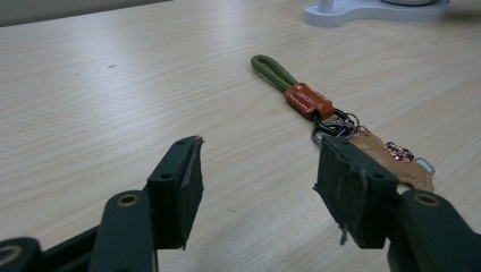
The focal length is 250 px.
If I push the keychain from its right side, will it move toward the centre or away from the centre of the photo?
toward the centre
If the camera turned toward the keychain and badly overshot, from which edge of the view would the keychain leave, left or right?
left
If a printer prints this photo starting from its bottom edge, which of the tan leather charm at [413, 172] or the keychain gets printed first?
the tan leather charm
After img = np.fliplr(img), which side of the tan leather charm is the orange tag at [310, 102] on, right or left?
right
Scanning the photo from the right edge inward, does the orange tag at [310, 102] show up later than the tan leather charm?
yes
